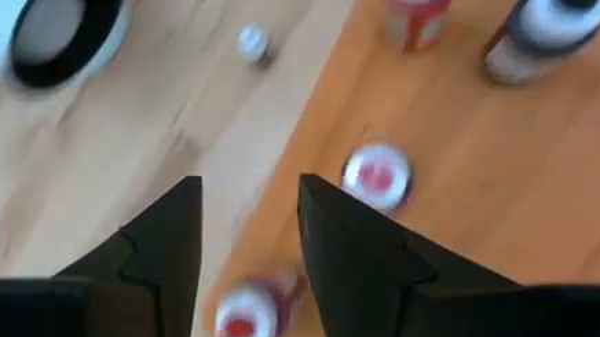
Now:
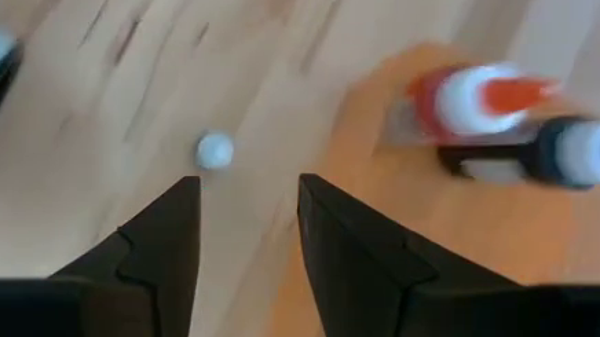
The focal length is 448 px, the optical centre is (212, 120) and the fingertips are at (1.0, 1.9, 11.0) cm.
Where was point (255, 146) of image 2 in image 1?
[300, 50]
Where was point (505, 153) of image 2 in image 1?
[500, 34]
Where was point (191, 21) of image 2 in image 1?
out of view
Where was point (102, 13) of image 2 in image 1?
out of view
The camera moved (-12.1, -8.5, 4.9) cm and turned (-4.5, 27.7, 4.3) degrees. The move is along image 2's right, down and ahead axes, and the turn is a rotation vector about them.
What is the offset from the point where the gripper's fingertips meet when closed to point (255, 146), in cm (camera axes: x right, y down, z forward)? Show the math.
Match in image 1: (300, 50)
Lens distortion: small
Corrected for the turn = (300, 50) rotated by (4.5, -27.7, -4.3) degrees = (71, 12)
Parallax in x = 71 − 255 = -184 px
Pixels from centre = 71 − 212 = -141 px
Depth = (focal length × move right − pixels from centre × move ahead) ÷ parallax = (448 × (-12.1) − (-141) × 4.9) ÷ (-184) = (-5420.8 − (-690.9)) ÷ (-184) = -4729.9 ÷ (-184) = 25.7 cm
Right of the camera = (x − centre x) × depth ÷ focal length = (255 − 212) × 25.7 ÷ 448 = 2.5 cm
Down from the camera = (y − centre y) × depth ÷ focal length = (146 − 120) × 25.7 ÷ 448 = 1.5 cm
Offset = (right, down, depth) − fingertips = (2.5, 1.5, 25.7) − (1.0, 1.9, 11.0) = (1.5, -0.4, 14.7) cm
Between the fingers? no
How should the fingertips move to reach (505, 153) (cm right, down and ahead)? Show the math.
Match in image 1: (500, 34)
Lens distortion: small
Corrected for the turn = (500, 34) rotated by (4.5, -27.7, -4.3) degrees = (247, 2)
Parallax in x = 247 − 505 = -258 px
Pixels from centre = 247 − 212 = 35 px
Depth = (focal length × move right − pixels from centre × move ahead) ÷ parallax = (448 × (-12.1) − 35 × 4.9) ÷ (-258) = (-5420.8 − 171.5) ÷ (-258) = -5592.3 ÷ (-258) = 21.7 cm
Right of the camera ≈ 14.4 cm
Down from the camera ≈ 1.6 cm
Offset = (right, down, depth) − fingertips = (14.4, 1.6, 21.7) − (1.0, 1.9, 11.0) = (13.4, -0.3, 10.7) cm
Between the fingers? no
